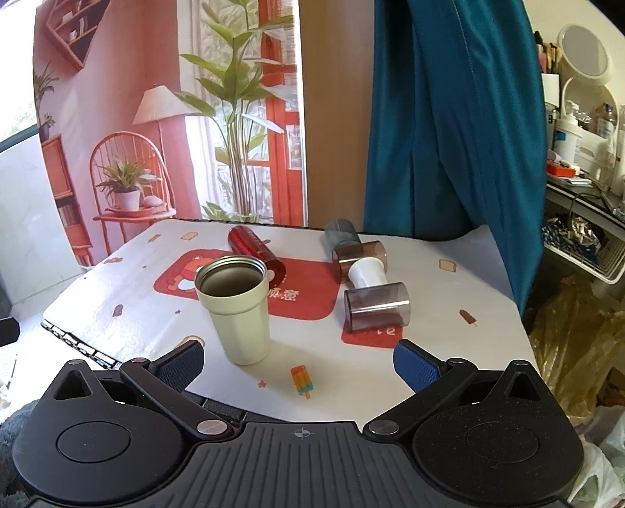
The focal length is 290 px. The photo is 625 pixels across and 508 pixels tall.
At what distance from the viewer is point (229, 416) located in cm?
32.3

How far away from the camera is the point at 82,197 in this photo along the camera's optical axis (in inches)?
38.43

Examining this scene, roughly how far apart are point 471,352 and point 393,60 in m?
0.553

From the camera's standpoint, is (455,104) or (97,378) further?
(455,104)

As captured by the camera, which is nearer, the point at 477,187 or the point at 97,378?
the point at 97,378

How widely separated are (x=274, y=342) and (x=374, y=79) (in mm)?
533

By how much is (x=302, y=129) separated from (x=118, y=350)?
750 mm

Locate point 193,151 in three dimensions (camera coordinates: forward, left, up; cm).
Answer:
(86.3, 36.6, 40.2)

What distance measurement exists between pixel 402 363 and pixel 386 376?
0.897 ft

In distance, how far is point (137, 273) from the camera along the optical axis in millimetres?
589

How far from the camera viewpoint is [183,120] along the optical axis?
2.624 ft

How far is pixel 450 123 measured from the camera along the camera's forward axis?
0.418 meters

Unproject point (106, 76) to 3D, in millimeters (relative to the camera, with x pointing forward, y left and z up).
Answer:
(687, 713, 709)

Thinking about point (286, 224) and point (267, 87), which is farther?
point (286, 224)

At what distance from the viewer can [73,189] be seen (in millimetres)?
953

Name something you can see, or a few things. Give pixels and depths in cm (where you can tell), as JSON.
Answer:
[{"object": "pale green cup", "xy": [238, 309], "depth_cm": 31.8}, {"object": "bear-print tablecloth", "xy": [129, 289], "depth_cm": 53.7}, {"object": "red bottle", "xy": [256, 252]}]

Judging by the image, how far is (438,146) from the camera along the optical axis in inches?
18.57

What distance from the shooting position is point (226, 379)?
36.8cm
